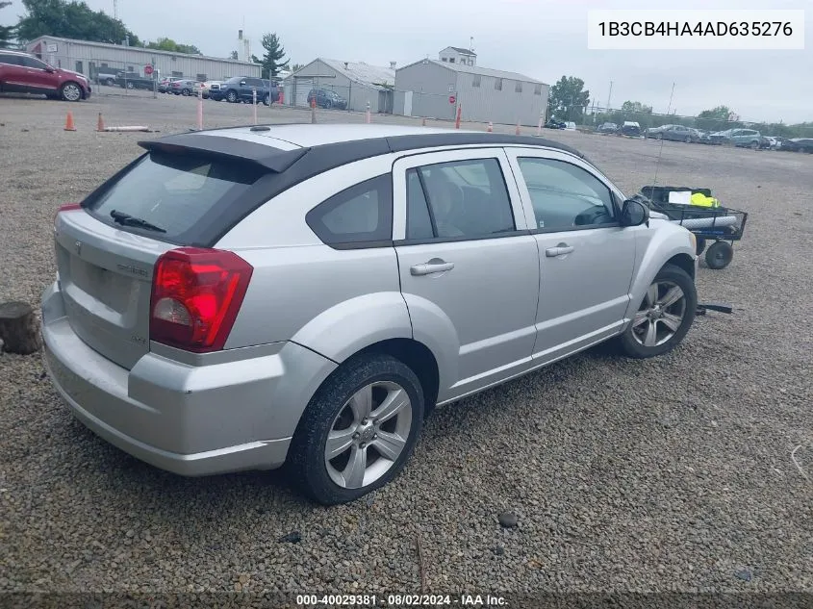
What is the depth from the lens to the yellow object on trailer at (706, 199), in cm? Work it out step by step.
Edge pixels: (690, 198), (718, 202)
Real span across the line of sight ≈ 34.9 cm
Apparent span = √((718 - 690)² + (202 - 198)²) = 28 px
Focal length ≈ 670 px
Depth = focal length × real span / apparent span = 670 × 34.9 / 28 = 835.1 cm
